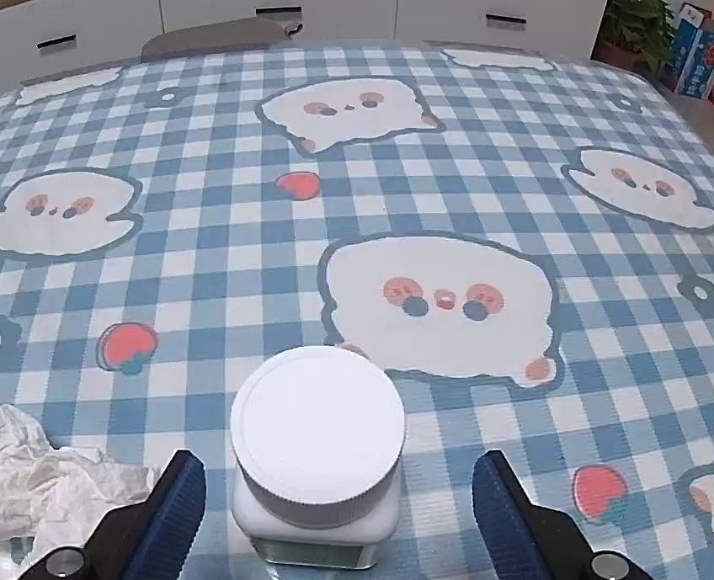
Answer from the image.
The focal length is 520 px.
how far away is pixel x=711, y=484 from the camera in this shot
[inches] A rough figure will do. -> about 6 in
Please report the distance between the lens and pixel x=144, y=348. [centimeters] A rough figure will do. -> about 19 cm
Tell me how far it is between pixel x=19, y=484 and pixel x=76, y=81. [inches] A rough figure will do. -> about 13 in
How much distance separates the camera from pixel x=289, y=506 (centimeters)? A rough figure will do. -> about 10 cm
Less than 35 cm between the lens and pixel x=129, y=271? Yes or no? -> yes
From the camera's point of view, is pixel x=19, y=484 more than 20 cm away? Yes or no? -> no
